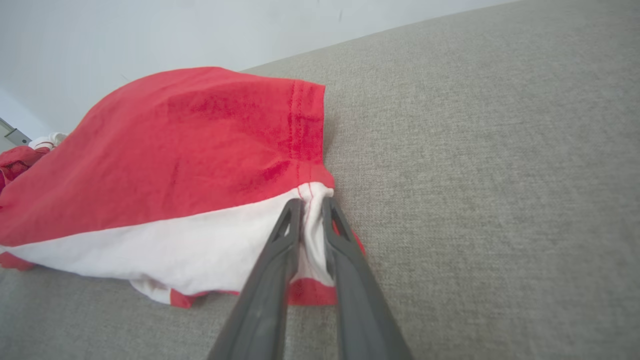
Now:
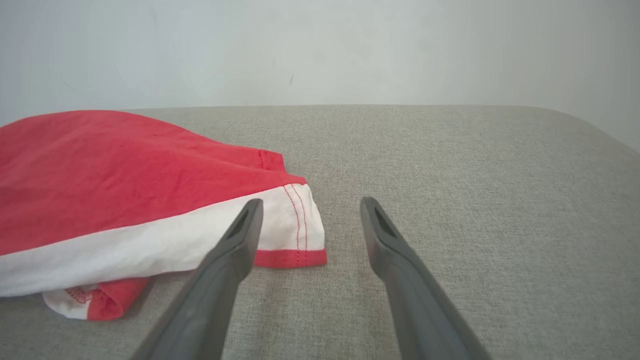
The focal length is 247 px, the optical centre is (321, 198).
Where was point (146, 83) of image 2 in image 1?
[196, 61]
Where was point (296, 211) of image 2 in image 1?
moved
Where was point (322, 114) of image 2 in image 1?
[392, 36]
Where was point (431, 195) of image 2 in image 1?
[595, 96]
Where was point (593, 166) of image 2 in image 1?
out of view
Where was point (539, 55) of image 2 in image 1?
out of view
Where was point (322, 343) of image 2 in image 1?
[478, 320]
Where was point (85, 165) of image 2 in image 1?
[144, 128]
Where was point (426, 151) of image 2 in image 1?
[561, 43]
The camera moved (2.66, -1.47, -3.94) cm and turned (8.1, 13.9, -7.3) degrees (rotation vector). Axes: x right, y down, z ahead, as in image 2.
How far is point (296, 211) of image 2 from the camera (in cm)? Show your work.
Same point in image 1: it moved, so can't triangulate
Depth by eye: about 15.4 cm
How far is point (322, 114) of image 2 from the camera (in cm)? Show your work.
Same point in image 1: (392, 36)
Lens distortion: small
With the camera's turn undone = (392, 36) rotated by (-8.1, -13.9, 7.3) degrees = (343, 93)
Disparity in x = 343 - 322 = 21 px
Pixels from centre = 343 - 321 = 22 px
Depth = (focal length * move right - pixels from centre * move ahead) / disparity = (247 * 2.66 - 22 * (-3.94)) / 21 = (657.02 - (-86.68)) / 21 = 743.7 / 21 = 35.4 cm
